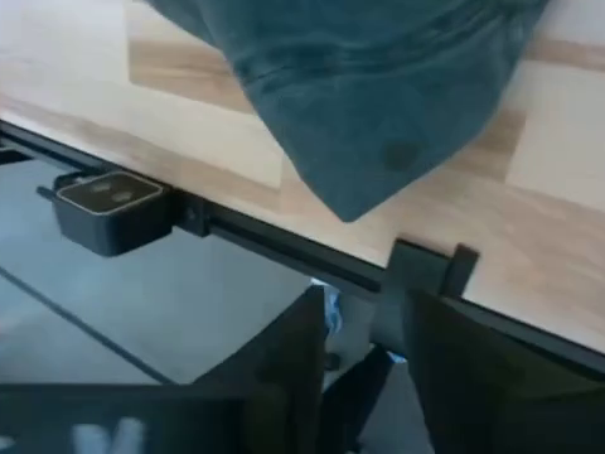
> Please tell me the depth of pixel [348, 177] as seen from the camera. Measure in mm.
About 133 millimeters from the camera.
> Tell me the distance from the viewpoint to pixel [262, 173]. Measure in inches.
It's about 8.5 inches away.
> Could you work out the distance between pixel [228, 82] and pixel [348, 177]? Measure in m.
roughly 0.107 meters
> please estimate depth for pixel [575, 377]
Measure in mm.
About 59 millimeters.
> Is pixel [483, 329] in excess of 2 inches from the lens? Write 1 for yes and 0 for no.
1
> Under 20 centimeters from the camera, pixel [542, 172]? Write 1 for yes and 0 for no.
1
